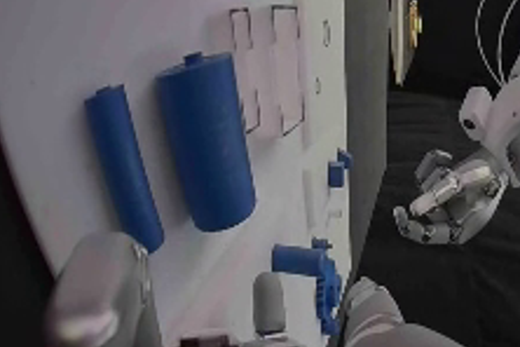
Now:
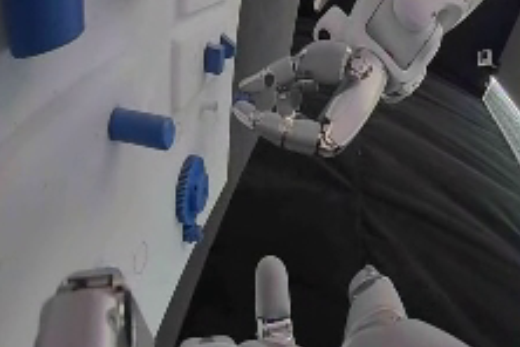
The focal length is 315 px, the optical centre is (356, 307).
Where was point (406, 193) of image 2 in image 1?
[517, 244]
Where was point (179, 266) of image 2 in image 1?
out of view
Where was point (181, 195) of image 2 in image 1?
[320, 296]
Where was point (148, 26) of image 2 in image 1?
[285, 167]
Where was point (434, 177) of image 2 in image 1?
out of view
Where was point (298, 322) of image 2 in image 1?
out of view
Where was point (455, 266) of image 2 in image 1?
out of view
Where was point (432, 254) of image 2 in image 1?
out of view
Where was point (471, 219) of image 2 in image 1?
out of view
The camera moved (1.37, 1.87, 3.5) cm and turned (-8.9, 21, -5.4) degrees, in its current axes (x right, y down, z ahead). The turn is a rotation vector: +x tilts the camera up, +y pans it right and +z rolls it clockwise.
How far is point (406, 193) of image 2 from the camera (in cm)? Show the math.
In image 1: (517, 244)
Lens distortion: too large to triangulate
Depth ≈ 123.2 cm
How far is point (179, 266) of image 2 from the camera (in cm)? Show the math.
In image 1: out of view, so can't triangulate
Depth ≈ 32.8 cm
